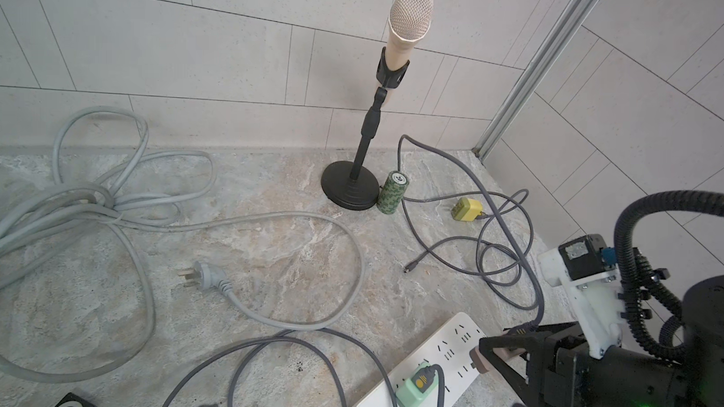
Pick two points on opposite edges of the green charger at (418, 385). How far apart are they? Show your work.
Physical size ~ 5.5 cm
Endpoints: (399, 405), (434, 370)
Size in the image = sqrt((434 - 399)**2 + (405 - 370)**2) = 49 px
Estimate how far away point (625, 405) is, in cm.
22.7
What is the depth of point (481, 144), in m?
0.807
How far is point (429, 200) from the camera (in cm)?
61.1
